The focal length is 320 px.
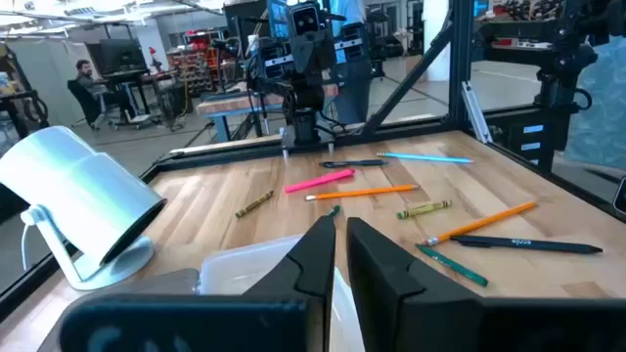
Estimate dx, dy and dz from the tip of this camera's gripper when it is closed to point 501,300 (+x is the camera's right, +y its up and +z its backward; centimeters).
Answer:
(1.1, 0.5, 7.3)

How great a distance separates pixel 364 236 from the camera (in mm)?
90

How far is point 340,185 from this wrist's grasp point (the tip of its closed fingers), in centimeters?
45.9

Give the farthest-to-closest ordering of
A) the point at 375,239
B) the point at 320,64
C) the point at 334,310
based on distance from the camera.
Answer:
1. the point at 320,64
2. the point at 334,310
3. the point at 375,239

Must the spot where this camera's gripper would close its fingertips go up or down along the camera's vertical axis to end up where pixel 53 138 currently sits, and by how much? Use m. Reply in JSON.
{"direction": "up", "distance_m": 0.065}

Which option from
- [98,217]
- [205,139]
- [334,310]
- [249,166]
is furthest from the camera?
[205,139]

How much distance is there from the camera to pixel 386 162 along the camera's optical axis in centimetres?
62.8

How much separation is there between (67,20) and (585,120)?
246.43 inches

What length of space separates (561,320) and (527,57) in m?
0.910

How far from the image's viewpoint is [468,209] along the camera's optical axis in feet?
1.428

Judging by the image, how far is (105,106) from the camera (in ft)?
15.440

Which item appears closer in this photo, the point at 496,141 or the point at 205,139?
the point at 496,141

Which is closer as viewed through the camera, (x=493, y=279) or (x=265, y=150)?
(x=493, y=279)

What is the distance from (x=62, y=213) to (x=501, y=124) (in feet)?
2.774

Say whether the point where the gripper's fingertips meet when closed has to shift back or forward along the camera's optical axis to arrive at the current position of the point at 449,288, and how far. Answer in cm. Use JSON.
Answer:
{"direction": "back", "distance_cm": 4.9}

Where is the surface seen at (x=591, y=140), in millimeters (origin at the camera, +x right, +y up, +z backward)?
(1928, 268, -2186)

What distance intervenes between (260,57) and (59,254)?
406 millimetres

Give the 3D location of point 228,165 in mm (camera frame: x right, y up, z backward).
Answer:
(-204, 30, -746)

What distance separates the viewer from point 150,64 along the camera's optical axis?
4930 millimetres

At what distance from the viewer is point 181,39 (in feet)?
16.279

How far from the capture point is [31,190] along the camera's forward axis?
0.345m

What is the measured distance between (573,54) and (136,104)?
5.447 meters

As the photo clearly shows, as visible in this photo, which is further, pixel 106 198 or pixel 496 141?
pixel 496 141

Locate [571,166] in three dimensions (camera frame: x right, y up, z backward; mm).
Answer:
(1899, 88, -2318)

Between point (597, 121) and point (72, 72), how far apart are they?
625.7cm

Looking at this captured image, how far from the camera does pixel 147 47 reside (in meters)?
4.883

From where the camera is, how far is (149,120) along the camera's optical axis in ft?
16.734
